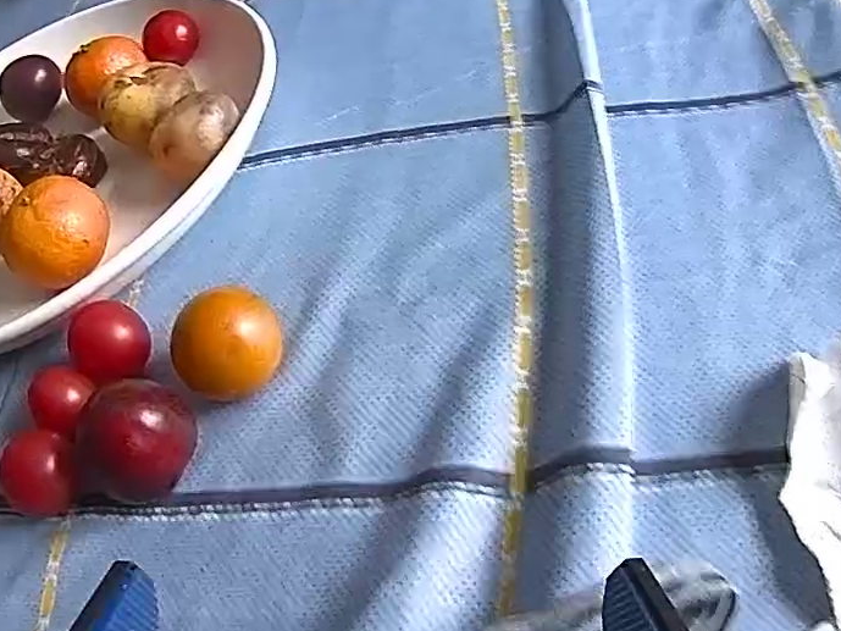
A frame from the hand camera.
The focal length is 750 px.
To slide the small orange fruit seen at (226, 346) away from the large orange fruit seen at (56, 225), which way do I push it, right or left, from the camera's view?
Right.
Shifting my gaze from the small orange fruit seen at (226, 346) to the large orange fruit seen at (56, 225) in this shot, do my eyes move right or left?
Left.
